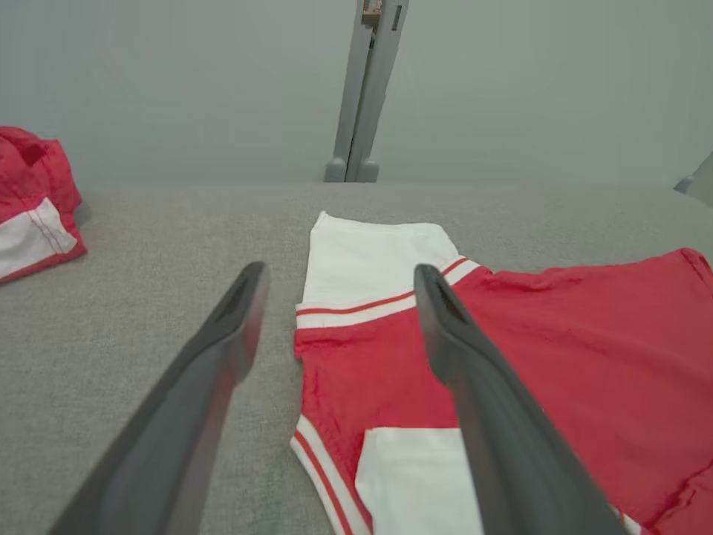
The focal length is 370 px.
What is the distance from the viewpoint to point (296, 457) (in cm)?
19.4

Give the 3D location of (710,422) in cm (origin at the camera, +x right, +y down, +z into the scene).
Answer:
(24.5, 10.7, 25.8)

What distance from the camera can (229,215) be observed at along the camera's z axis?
322 millimetres

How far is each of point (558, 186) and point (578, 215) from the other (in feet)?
0.248

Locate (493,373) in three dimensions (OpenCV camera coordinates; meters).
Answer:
(0.027, 0.021, 0.074)

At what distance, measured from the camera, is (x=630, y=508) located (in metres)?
0.213

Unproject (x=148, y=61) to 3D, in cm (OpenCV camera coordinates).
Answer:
(-30.2, -30.0, 48.6)

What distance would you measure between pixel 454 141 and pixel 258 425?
0.683m

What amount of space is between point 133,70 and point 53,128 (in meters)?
0.163

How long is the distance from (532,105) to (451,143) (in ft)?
0.563

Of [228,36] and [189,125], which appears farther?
[189,125]

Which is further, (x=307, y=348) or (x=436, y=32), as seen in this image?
(x=436, y=32)

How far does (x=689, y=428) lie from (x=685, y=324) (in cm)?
11.2

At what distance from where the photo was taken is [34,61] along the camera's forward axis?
0.442 meters

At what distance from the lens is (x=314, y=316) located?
245 mm

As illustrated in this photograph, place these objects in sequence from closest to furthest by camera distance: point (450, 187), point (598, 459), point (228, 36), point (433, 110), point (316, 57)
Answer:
point (598, 459), point (450, 187), point (228, 36), point (316, 57), point (433, 110)

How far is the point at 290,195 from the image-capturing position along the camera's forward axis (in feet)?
1.199

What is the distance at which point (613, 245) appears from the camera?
40.7 centimetres

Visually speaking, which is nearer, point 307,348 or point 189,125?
point 307,348

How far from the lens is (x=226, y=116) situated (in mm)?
574

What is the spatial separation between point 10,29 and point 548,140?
37.46 inches

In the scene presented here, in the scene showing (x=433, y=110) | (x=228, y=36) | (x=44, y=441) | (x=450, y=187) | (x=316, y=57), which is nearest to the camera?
(x=44, y=441)

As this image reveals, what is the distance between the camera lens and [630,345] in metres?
0.287
